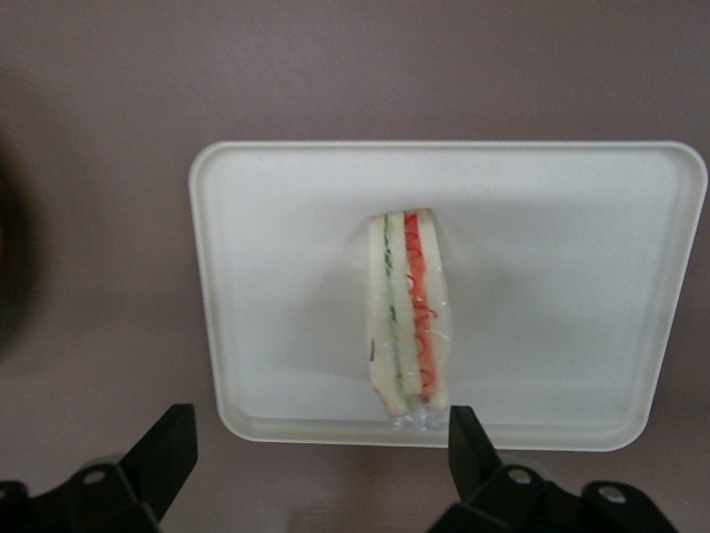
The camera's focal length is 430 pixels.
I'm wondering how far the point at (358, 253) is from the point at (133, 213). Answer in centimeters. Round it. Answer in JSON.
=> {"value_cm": 18}
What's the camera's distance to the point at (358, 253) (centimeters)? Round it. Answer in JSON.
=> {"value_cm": 34}
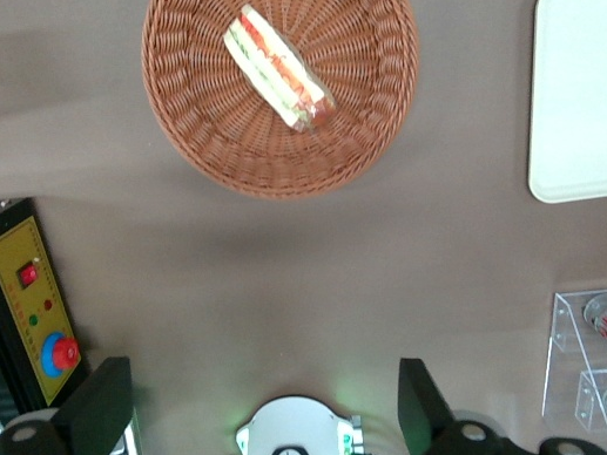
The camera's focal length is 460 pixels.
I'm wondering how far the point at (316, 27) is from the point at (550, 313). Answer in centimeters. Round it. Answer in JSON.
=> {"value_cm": 52}
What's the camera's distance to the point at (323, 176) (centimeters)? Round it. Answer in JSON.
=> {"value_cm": 54}
